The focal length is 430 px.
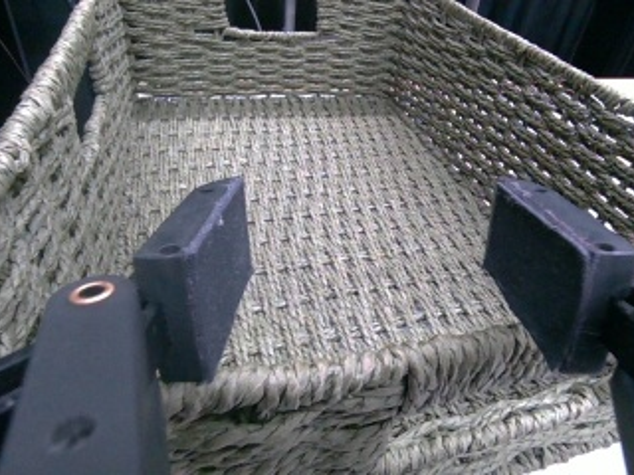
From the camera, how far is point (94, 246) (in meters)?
0.199

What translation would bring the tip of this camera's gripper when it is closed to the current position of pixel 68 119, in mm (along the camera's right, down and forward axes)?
(-110, -42, 68)

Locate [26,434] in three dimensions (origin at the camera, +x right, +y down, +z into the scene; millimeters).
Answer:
(-32, 22, 50)

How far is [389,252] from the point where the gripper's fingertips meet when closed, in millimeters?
167

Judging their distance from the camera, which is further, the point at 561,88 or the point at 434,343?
the point at 561,88

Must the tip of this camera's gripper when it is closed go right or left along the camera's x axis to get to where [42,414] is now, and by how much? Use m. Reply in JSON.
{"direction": "left", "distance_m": 0.045}

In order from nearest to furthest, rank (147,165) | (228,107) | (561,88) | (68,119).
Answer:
(68,119)
(561,88)
(147,165)
(228,107)

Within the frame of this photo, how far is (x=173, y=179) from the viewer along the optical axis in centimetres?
31.3

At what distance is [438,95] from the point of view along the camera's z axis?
0.359m

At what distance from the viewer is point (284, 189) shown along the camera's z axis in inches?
12.38

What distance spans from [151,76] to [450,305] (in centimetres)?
32.0

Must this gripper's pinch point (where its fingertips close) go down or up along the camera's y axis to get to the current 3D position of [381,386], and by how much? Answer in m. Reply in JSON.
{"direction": "down", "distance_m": 0.034}

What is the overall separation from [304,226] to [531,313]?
202 millimetres

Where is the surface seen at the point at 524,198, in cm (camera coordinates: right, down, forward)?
(4.7, -0.9, 9.4)

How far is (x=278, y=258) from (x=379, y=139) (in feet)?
0.593

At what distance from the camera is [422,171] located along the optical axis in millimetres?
351

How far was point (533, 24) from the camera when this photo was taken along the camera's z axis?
1.458 m

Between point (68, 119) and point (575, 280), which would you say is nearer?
point (575, 280)

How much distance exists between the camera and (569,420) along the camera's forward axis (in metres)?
0.138

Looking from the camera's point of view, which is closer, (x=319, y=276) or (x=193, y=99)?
(x=319, y=276)

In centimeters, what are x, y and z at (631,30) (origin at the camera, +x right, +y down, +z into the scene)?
(88.4, -58.4, 114.2)

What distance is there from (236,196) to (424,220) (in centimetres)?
21.8

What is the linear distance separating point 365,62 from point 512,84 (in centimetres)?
18.6

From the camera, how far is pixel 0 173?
0.115m

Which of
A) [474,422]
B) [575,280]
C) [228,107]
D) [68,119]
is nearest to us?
[575,280]

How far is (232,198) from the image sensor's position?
100mm

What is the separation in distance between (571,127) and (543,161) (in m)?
0.027
